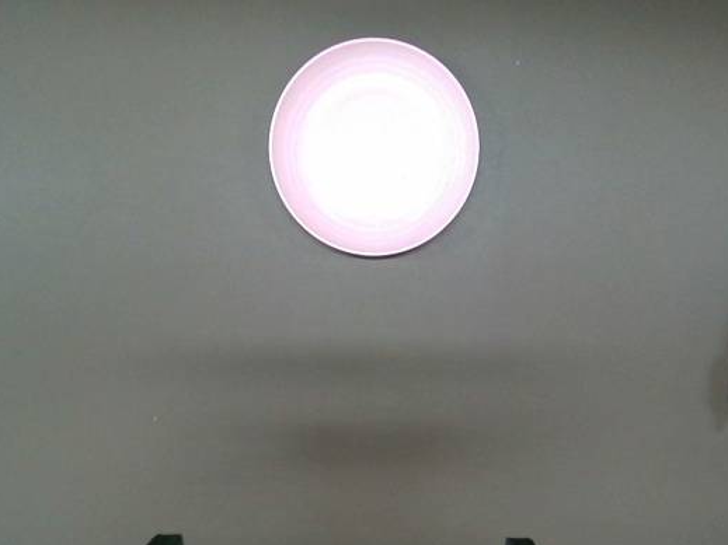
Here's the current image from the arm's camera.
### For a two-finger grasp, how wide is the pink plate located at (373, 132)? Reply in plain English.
Roughly 0.197 m.

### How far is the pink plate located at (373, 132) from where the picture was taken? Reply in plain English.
Looks like 0.521 m.

